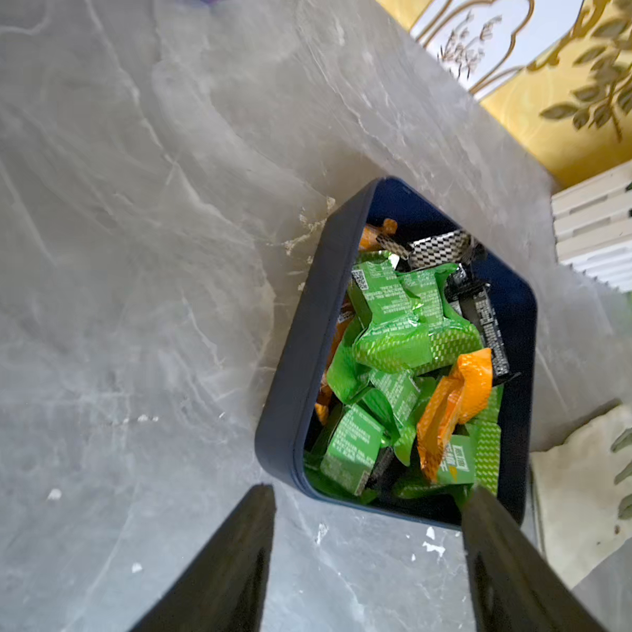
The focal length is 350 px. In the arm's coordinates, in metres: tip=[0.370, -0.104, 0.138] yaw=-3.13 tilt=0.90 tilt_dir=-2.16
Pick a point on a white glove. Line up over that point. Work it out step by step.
White glove: at (588, 493)
Going straight down, the gripper lands at: (363, 505)
Error right in the image ~ 0.386 m
Error up in the image ~ -0.072 m (as if seen from straight overhead; perspective puts the point's pixel above the landing spot)
Image right, in the arm's axes = (cos(yaw), sin(yaw)) = (cos(-3.13), sin(-3.13)) = (-1.000, -0.012)
Image up, in the arm's axes = (-sin(yaw), cos(yaw)) = (0.012, -1.000)
Move = error right * image right + error up * image up = 0.386 * (-1.000, -0.012) + (-0.072) * (0.012, -1.000) = (-0.387, 0.067) m
Goal = tip + move = (0.370, -0.104) + (-0.387, 0.067) = (-0.017, -0.037) m
Length of the move = sqrt((-0.387)**2 + 0.067**2) = 0.393 m
Lined up to begin with (within 0.02 m)? 0.393 >= 0.02, so no
